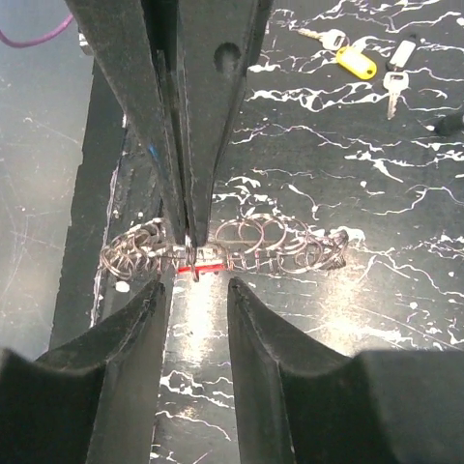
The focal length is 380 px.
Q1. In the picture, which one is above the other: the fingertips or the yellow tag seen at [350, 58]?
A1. The yellow tag seen at [350, 58].

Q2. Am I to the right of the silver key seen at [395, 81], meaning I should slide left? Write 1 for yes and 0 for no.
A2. 0

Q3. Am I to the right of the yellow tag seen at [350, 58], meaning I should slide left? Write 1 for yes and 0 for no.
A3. 0

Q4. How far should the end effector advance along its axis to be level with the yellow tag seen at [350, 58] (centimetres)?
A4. 34.6 cm.

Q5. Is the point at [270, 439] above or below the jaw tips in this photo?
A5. Below.

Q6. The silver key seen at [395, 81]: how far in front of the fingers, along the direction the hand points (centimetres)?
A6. 31.6 cm.

